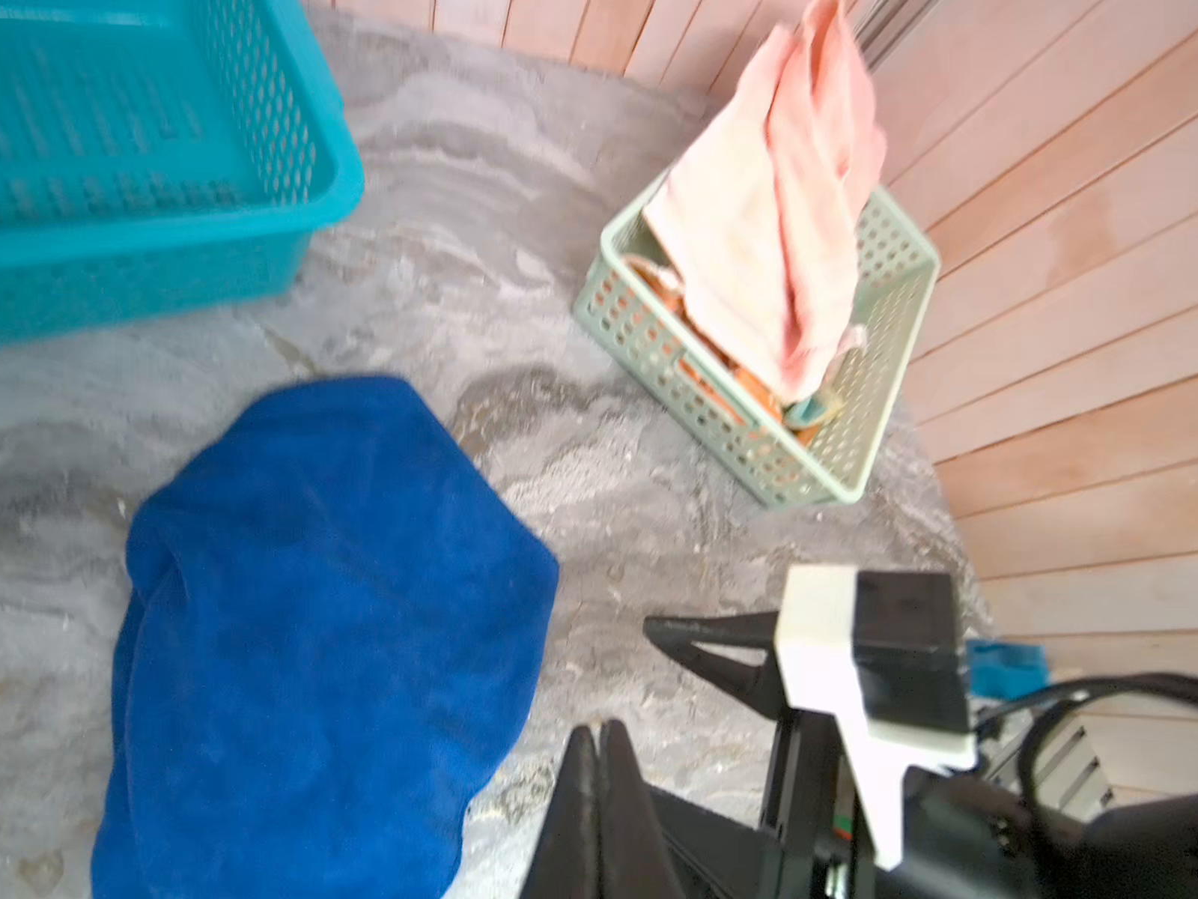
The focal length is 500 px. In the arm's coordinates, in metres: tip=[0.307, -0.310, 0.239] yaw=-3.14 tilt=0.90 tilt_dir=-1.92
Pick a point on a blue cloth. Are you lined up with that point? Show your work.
Blue cloth: pixel (332, 644)
Going straight down, the gripper lands at: (437, 699)
Error right in the image ≈ -0.054 m
Error up in the image ≈ 0.025 m
Image right, in the arm's axes = (cos(yaw), sin(yaw)) = (cos(-3.14), sin(-3.14)) = (-1.000, -0.002)
Image up, in the arm's axes = (-sin(yaw), cos(yaw)) = (0.002, -1.000)
Move = error right × image right + error up × image up = -0.054 × (-1.000, -0.002) + 0.025 × (0.002, -1.000) = (0.054, -0.025) m
New position = tip + move = (0.307, -0.310) + (0.054, -0.025) = (0.361, -0.335) m
Length of the move = √(0.054² + (-0.025)²) = 0.060 m
Lined up (within 0.02 m)? 0.060 ≥ 0.02, so no
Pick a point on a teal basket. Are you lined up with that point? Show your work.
Teal basket: pixel (127, 157)
Going straight down, the gripper lands at: (437, 699)
Error right in the image ≈ -0.207 m
Error up in the image ≈ 0.282 m
Image right, in the arm's axes = (cos(yaw), sin(yaw)) = (cos(-3.14), sin(-3.14)) = (-1.000, -0.002)
Image up, in the arm's axes = (-sin(yaw), cos(yaw)) = (0.002, -1.000)
Move = error right × image right + error up × image up = -0.207 × (-1.000, -0.002) + 0.282 × (0.002, -1.000) = (0.208, -0.282) m
New position = tip + move = (0.307, -0.310) + (0.208, -0.282) = (0.515, -0.592) m
Length of the move = √(0.208² + (-0.282)²) = 0.350 m
Lined up (within 0.02 m)? 0.350 ≥ 0.02, so no
